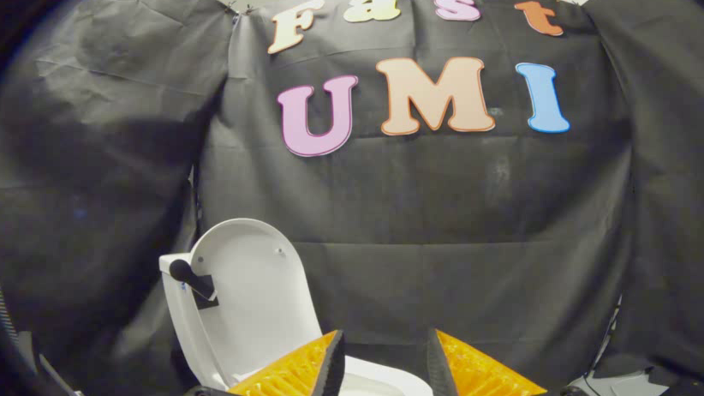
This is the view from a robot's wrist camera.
[INFO] the spot at 526,143 distance from lens: 70 centimeters
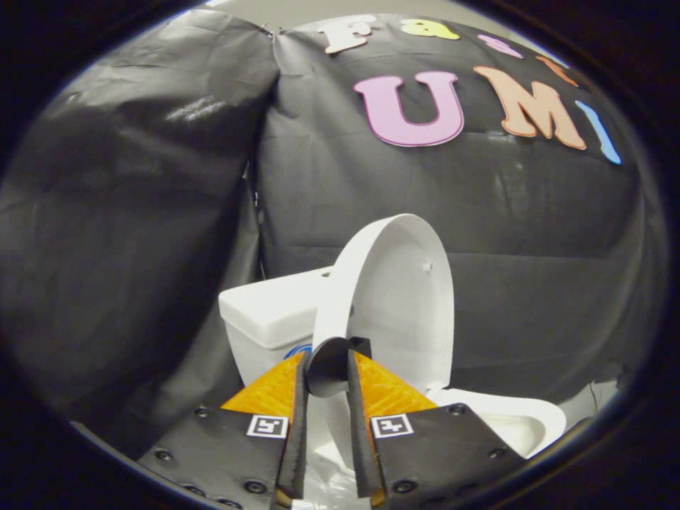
[INFO] the spot at 465,226 distance from lens: 52 centimeters
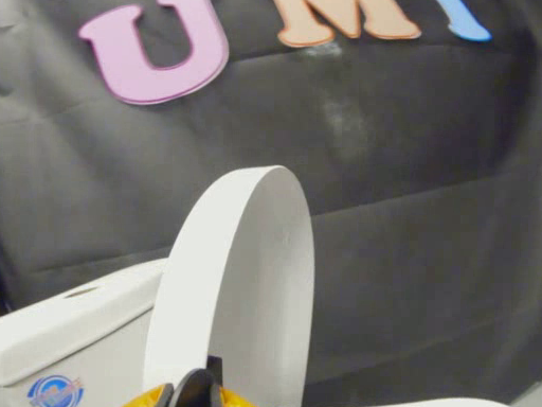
[INFO] the spot at 154,229 distance from lens: 63 centimeters
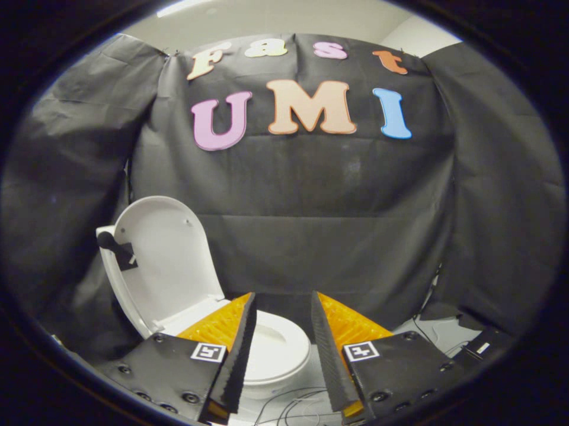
[INFO] the spot at 226,281 distance from lens: 78 centimeters
